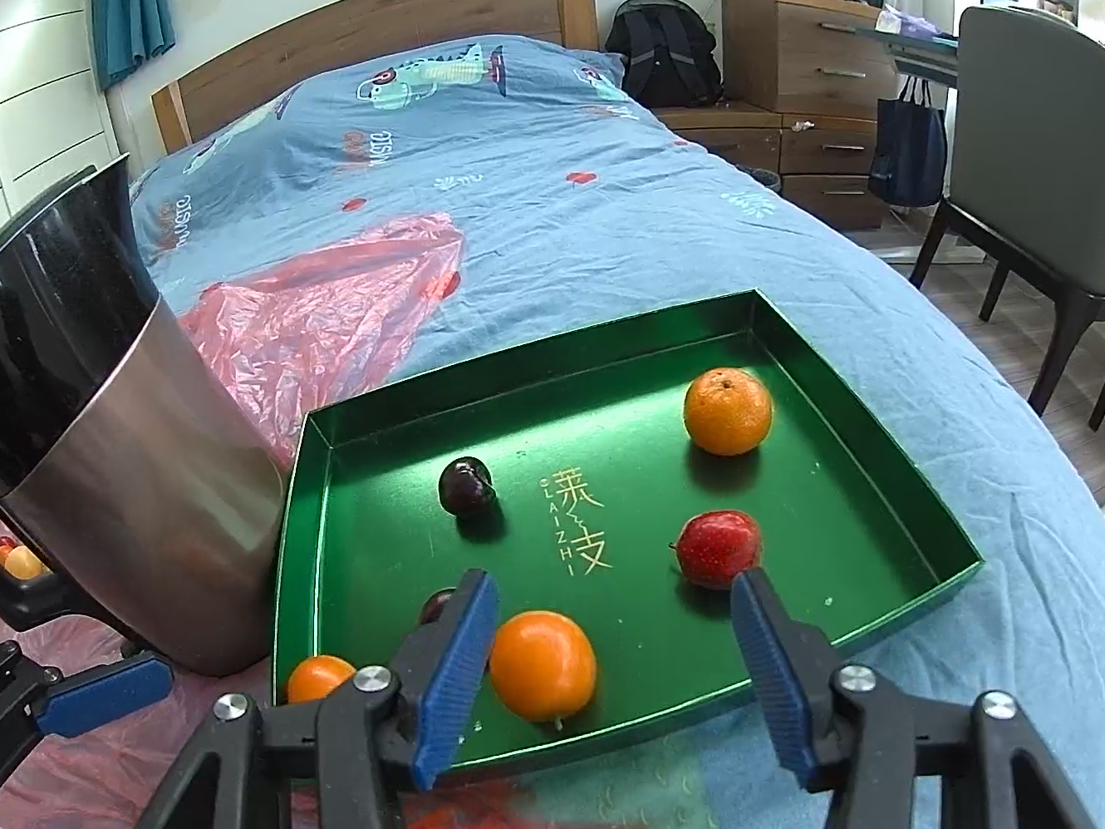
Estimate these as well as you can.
Input: Imagine walking toward the camera from a point far beyond both objects along its line of sight. Which would you reach second, the wooden dresser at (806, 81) or the small red fruit at (719, 546)?
Output: the small red fruit
Input: If you cut the picture in two and binned the half without the small red fruit at (719, 546), which half, left or right, did you bin?
Output: left
Input: To get the wooden dresser sharp after focusing on the small red fruit at (719, 546), would the focus have to move closer in?
Output: no
Input: A scan reads the image's pixels row by row starting from the top. Which does it reach first, the small red fruit at (719, 546) or the wooden dresser?
Output: the wooden dresser
Input: In photo terms, if a rope tied to the wooden dresser is pulled rightwards, does the wooden dresser move away from the centre or toward the centre?
Output: away from the centre
